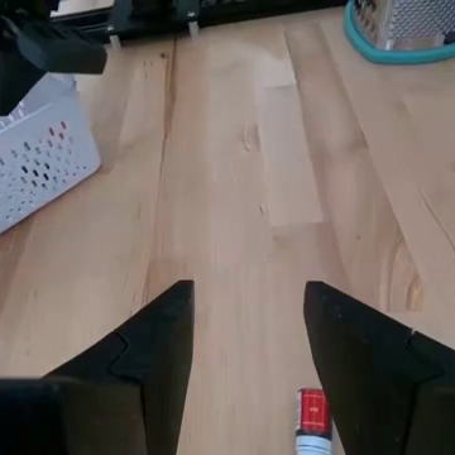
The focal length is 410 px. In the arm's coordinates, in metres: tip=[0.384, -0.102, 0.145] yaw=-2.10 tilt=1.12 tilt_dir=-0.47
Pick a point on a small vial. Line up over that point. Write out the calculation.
Small vial: pixel (311, 418)
Going straight down, the gripper lands: below the picture
Offset right in the picture ≈ 0.023 m
Offset up in the picture ≈ 0.014 m
Picture right, in the arm's axes = (cos(yaw), sin(yaw)) = (cos(-2.10), sin(-2.10)) = (-0.505, -0.863)
Picture up, in the arm's axes = (-sin(yaw), cos(yaw)) = (0.863, -0.505)
Move = offset right × picture right + offset up × picture up = 0.023 × (-0.505, -0.863) + 0.014 × (0.863, -0.505) = (0.000, -0.027) m
New position = tip + move = (0.384, -0.102) + (0.000, -0.027) = (0.384, -0.129) m
Length of the move = √(0.000² + (-0.027)²) = 0.027 m
Already lined up (within 0.02 m)? 0.027 ≥ 0.02, so no
